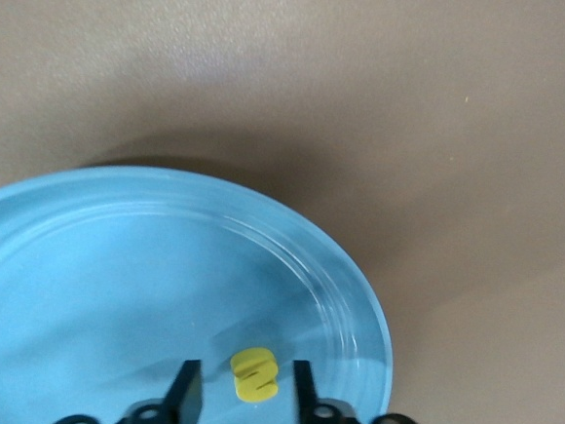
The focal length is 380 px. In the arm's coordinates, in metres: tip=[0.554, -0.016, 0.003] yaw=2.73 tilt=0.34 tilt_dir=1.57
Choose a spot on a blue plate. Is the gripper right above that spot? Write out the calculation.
Blue plate: pixel (101, 277)
Where the gripper would land: (245, 376)
Offset right in the image ≈ -0.053 m
Offset up in the image ≈ 0.051 m
Image right, in the arm's axes = (cos(yaw), sin(yaw)) = (cos(2.73), sin(2.73)) = (-0.916, 0.400)
Image up, in the arm's axes = (-sin(yaw), cos(yaw)) = (-0.400, -0.916)
Move = offset right × image right + offset up × image up = -0.053 × (-0.916, 0.400) + 0.051 × (-0.400, -0.916) = (0.028, -0.068) m
New position = tip + move = (0.554, -0.016) + (0.028, -0.068) = (0.582, -0.084) m
Distance to move = √(0.028² + (-0.068)²) = 0.074 m
Lined up (within 0.02 m)? 0.074 ≥ 0.02, so no
